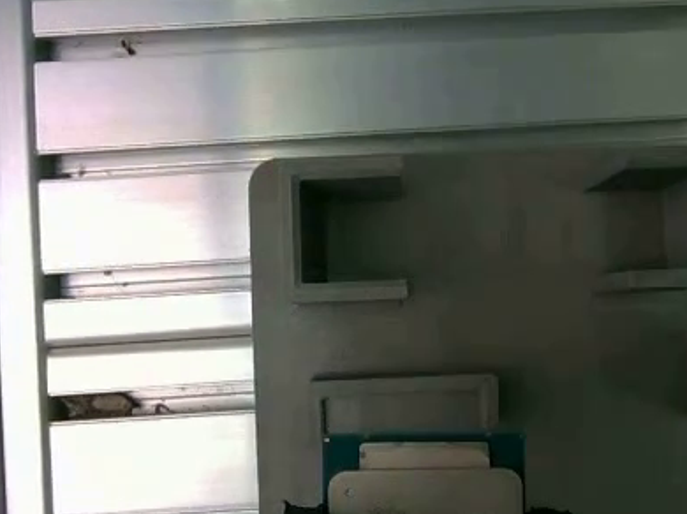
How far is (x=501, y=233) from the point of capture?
0.22 m

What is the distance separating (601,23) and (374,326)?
0.13 meters

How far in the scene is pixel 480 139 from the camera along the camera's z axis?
0.764 feet

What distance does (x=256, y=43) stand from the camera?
238mm

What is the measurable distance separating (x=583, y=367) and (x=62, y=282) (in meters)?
0.17

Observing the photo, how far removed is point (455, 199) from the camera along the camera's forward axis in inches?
8.83

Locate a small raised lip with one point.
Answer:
(404, 403)

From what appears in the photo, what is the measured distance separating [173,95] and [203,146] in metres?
0.02

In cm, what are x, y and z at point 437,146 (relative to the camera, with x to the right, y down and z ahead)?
(3.2, -3.7, 23.4)

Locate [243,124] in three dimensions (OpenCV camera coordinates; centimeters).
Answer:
(-3.3, -4.4, 23.5)

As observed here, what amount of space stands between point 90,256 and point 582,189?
6.37 inches

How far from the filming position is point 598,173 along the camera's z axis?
0.680ft

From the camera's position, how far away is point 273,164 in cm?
22.7

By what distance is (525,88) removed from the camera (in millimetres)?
232

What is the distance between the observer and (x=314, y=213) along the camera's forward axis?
209 millimetres

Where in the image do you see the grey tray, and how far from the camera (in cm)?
(527, 330), 22.1 cm
